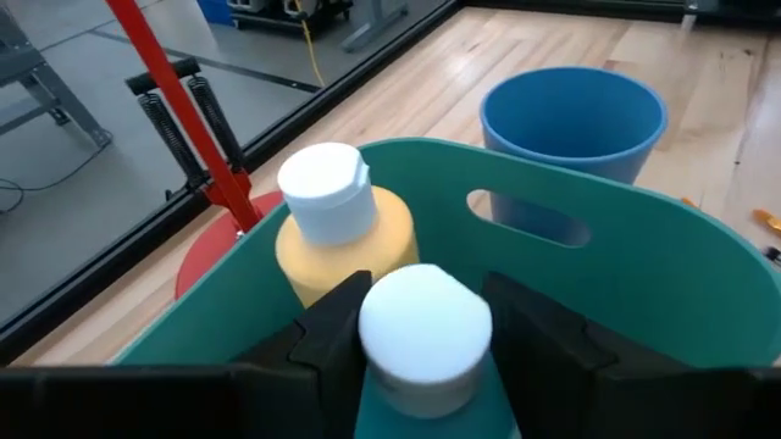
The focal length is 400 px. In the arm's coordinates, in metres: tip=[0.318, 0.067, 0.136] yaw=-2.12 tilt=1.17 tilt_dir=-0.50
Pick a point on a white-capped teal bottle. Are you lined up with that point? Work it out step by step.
White-capped teal bottle: pixel (424, 335)
Going straight down, the gripper lands: below the picture
Offset right in the picture ≈ -0.001 m
Offset up in the picture ≈ -0.023 m (measured parallel to the ground, though from here the point appears above the landing spot)
Picture right, in the arm's axes = (cos(yaw), sin(yaw)) = (cos(-2.12), sin(-2.12)) = (-0.522, -0.853)
Picture up, in the arm's axes = (-sin(yaw), cos(yaw)) = (0.853, -0.522)
Move = offset right × picture right + offset up × picture up = -0.001 × (-0.522, -0.853) + (-0.023) × (0.853, -0.522) = (-0.019, 0.013) m
Goal = tip + move = (0.318, 0.067) + (-0.019, 0.013) = (0.299, 0.080) m
Distance to move = √((-0.019)² + 0.013²) = 0.023 m
Lined up (within 0.02 m)? 0.023 ≥ 0.02, so no
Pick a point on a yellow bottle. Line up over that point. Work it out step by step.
Yellow bottle: pixel (338, 232)
Going straight down, the gripper lands: below the picture
Offset right in the picture ≈ -0.026 m
Offset up in the picture ≈ 0.019 m
Picture right, in the arm's axes = (cos(yaw), sin(yaw)) = (cos(-2.12), sin(-2.12)) = (-0.522, -0.853)
Picture up, in the arm's axes = (-sin(yaw), cos(yaw)) = (0.853, -0.522)
Move = offset right × picture right + offset up × picture up = -0.026 × (-0.522, -0.853) + 0.019 × (0.853, -0.522) = (0.030, 0.012) m
Goal = tip + move = (0.318, 0.067) + (0.030, 0.012) = (0.348, 0.079) m
Distance to move = √(0.030² + 0.012²) = 0.032 m
Already lined up (within 0.02 m)? 0.032 ≥ 0.02, so no
